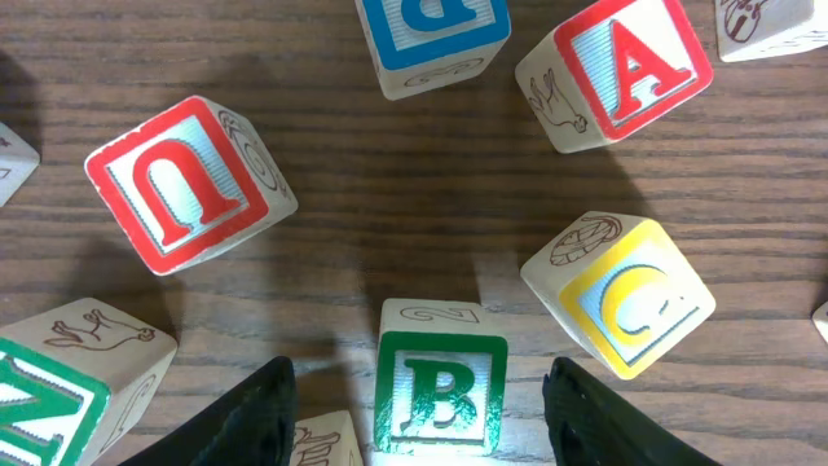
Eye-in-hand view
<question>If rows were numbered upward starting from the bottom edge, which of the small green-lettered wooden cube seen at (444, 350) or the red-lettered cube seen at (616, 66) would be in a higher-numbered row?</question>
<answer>The red-lettered cube.</answer>
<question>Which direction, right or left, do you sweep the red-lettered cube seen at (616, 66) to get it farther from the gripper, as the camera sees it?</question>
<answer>Right.</answer>
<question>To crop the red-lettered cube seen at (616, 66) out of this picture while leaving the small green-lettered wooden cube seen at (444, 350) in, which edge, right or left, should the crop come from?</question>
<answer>Right.</answer>
